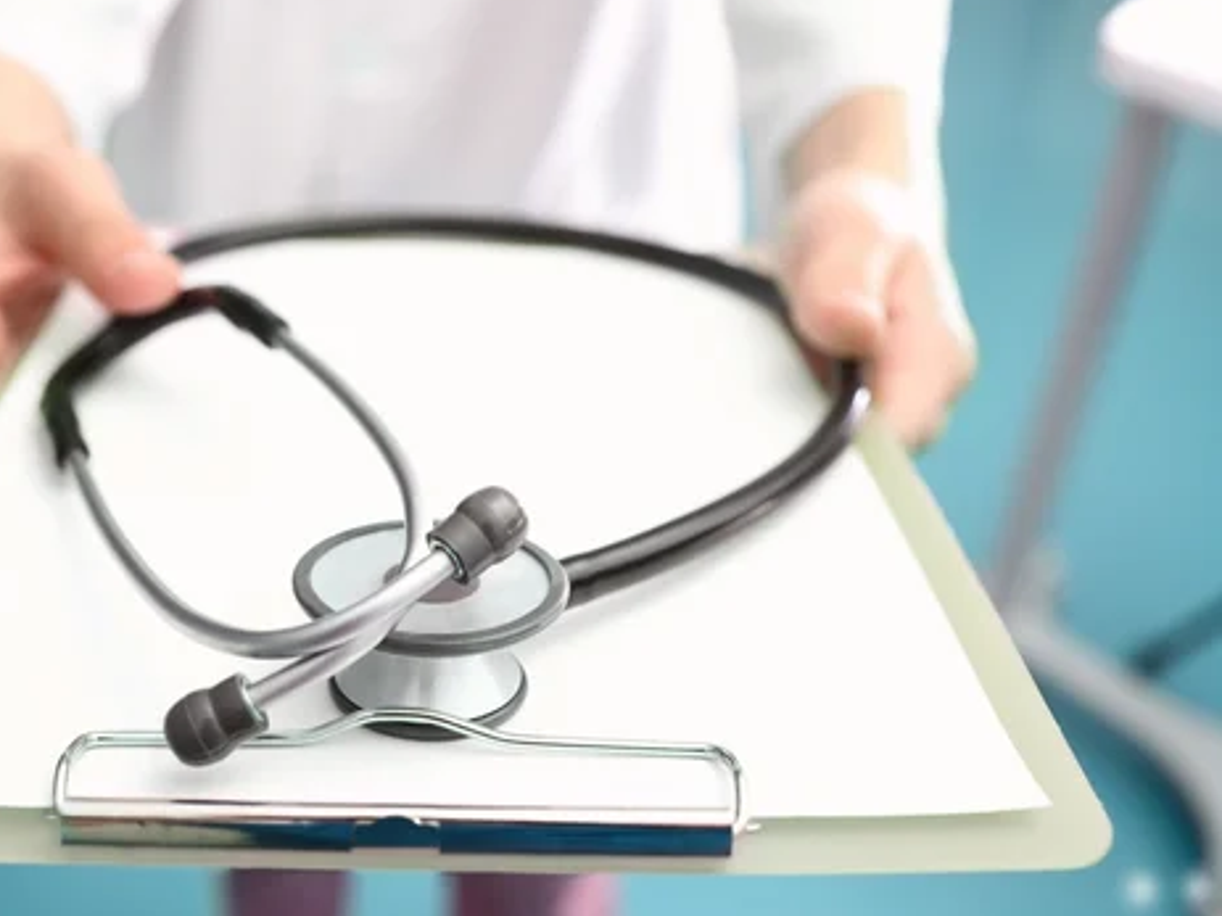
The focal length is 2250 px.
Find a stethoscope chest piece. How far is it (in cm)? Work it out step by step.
Location: (434, 629)
Opposite edges: (294, 592), (545, 629)
Apparent size = sqrt((545 - 294)**2 + (629 - 592)**2) = 254 px
Real size ~ 4.5 cm
Depth = focal length * real size / apparent size = 2250 * 4.5 / 254 = 39.9 cm
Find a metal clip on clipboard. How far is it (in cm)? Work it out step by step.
Location: (407, 819)
Opposite edges: (54, 803), (745, 809)
Apparent size = sqrt((745 - 54)**2 + (809 - 803)**2) = 691 px
Real size ~ 11.5 cm
Depth = focal length * real size / apparent size = 2250 * 11.5 / 691 = 37.4 cm
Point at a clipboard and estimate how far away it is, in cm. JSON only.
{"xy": [473, 838], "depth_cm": 37.5}
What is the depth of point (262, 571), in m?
0.44
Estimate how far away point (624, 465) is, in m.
0.48
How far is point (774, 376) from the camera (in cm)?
51.6
